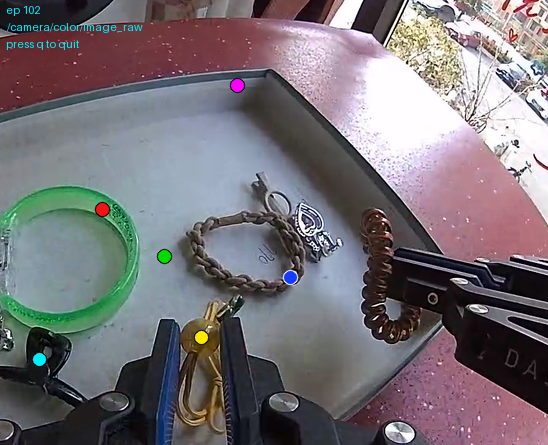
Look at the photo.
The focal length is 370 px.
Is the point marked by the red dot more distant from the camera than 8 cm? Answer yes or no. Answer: yes
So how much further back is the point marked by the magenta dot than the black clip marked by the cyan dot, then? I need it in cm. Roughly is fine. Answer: 14
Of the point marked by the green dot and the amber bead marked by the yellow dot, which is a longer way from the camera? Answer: point marked by the green dot
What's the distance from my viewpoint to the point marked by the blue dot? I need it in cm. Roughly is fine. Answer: 19
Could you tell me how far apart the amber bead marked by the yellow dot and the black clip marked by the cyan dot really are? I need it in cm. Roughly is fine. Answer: 6
